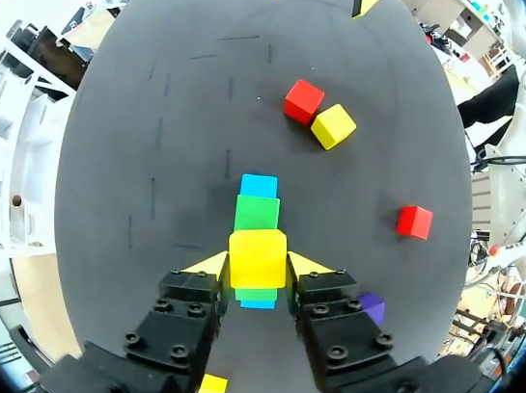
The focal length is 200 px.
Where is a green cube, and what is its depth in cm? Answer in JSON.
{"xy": [255, 212], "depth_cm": 13.8}
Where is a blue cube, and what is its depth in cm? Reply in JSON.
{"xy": [255, 185], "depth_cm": 17.0}
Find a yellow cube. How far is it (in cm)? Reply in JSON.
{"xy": [332, 125], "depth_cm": 17.6}
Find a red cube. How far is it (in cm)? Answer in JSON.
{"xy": [302, 100], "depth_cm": 18.2}
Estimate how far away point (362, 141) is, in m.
0.205
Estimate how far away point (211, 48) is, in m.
0.231
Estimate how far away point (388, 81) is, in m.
0.218
